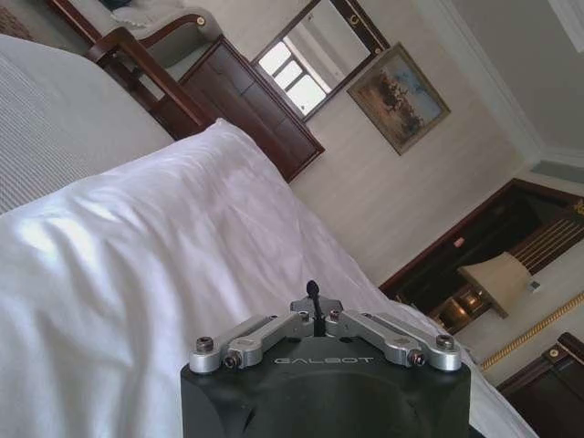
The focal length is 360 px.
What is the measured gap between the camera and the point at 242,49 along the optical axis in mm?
3064

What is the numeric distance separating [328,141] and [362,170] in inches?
17.10

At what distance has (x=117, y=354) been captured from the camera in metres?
0.216

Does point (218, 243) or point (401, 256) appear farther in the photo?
point (401, 256)

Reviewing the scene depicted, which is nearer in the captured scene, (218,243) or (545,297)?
(218,243)

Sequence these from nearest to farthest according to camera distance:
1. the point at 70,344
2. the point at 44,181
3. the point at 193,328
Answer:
the point at 70,344, the point at 193,328, the point at 44,181

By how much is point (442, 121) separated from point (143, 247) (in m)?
3.540

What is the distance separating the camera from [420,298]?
12.135 feet

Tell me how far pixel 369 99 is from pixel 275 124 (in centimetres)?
99.4

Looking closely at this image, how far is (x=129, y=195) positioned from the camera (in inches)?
15.08

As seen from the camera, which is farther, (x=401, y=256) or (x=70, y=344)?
(x=401, y=256)

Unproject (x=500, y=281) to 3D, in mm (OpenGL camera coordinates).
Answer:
(1343, -371, -2326)

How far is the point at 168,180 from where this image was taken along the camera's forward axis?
499 millimetres

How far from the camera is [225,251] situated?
1.481 ft

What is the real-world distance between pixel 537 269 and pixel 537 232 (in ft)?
1.292

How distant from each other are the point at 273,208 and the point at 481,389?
1.021 metres

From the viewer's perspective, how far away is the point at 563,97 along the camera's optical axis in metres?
2.759

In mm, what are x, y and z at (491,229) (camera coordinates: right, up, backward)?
(1958, -50, -3552)

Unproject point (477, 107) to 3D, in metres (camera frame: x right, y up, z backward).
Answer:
(1.717, 1.095, -3.341)

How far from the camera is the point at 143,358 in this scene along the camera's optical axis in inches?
9.14

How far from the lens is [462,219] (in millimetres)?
3657

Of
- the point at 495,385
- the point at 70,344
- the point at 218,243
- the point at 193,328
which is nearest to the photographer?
the point at 70,344

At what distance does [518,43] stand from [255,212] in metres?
2.982
